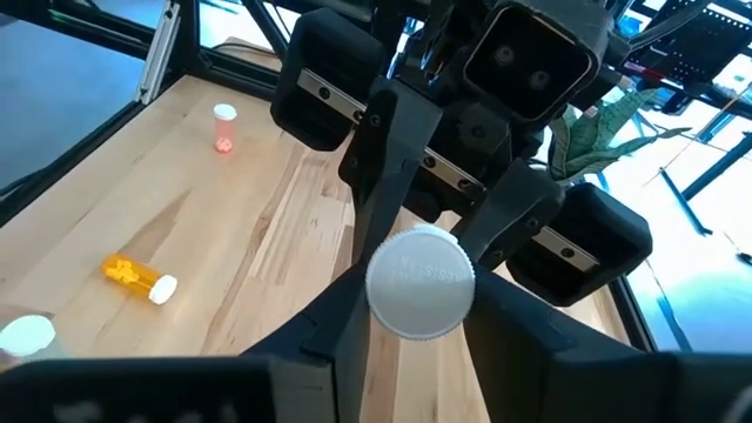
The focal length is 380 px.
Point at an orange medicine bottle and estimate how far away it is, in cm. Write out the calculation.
Location: (153, 286)
Endpoints: (104, 260), (172, 294)
Apparent size = sqrt((172 - 104)**2 + (294 - 260)**2) = 76 px
True size ~ 7.2 cm
Depth = focal length * true size / apparent size = 380 * 7.2 / 76 = 36.0 cm
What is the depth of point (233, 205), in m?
0.466
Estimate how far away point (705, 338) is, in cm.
188.7
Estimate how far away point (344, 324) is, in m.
0.069
